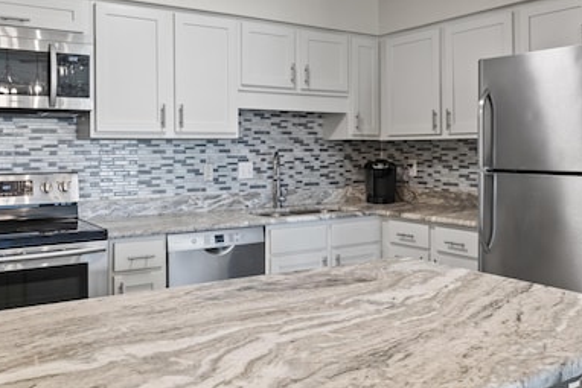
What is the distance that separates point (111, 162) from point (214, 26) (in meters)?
1.00

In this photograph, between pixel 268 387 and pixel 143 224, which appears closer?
pixel 268 387

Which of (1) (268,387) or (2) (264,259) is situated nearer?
(1) (268,387)

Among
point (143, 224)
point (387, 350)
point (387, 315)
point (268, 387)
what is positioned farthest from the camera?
point (143, 224)

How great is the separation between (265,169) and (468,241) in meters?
1.45

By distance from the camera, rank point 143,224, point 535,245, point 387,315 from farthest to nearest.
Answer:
point 143,224 → point 535,245 → point 387,315

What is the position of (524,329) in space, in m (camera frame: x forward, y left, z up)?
(1.17, -0.47, -0.27)

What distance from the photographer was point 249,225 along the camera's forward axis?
322 cm

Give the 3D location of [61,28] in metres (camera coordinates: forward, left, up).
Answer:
(2.88, 1.19, 0.86)

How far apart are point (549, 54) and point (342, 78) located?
1.62m

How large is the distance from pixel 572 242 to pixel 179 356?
1999 mm

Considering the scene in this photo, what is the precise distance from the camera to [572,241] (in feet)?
8.05

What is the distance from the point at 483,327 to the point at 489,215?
5.63 feet

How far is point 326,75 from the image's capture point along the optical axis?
12.6ft

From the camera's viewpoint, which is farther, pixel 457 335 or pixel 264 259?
pixel 264 259

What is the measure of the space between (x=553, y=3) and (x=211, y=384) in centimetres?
295

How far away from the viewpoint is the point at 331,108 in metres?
3.91

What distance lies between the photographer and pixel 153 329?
3.78 ft

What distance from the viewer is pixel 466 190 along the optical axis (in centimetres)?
388

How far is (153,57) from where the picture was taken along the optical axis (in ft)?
10.3

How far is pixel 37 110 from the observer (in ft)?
9.29

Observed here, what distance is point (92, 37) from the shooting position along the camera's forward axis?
2950 mm

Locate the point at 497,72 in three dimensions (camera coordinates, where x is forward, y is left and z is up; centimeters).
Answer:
(273, -98, 58)
